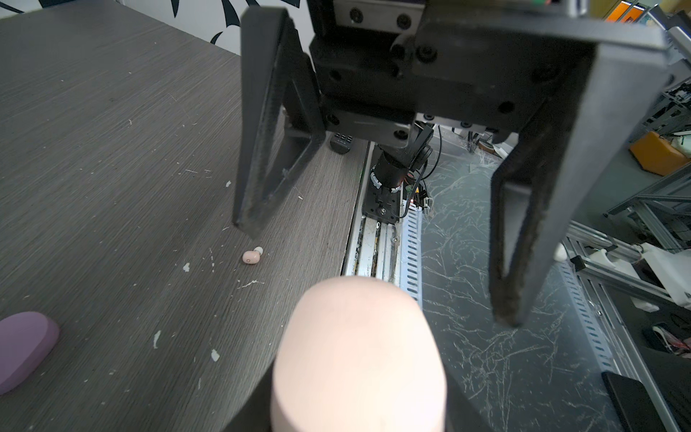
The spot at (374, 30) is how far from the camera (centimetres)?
Approx. 10.3 cm.
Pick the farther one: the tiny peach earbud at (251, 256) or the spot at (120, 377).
The tiny peach earbud at (251, 256).
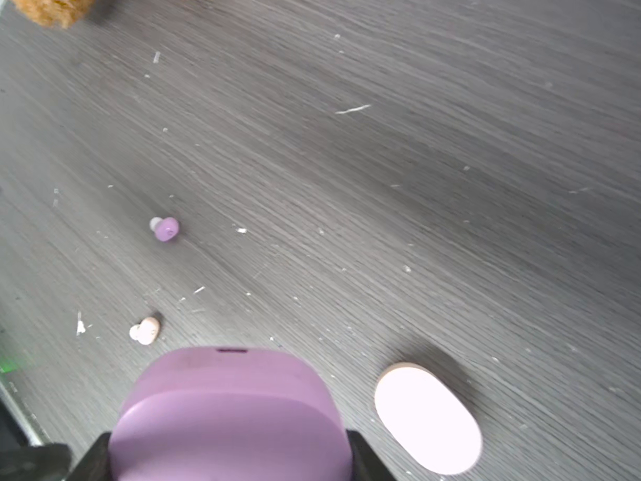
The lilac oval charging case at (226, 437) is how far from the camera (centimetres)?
Approx. 7.6 cm.
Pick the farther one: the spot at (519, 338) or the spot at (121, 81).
The spot at (121, 81).
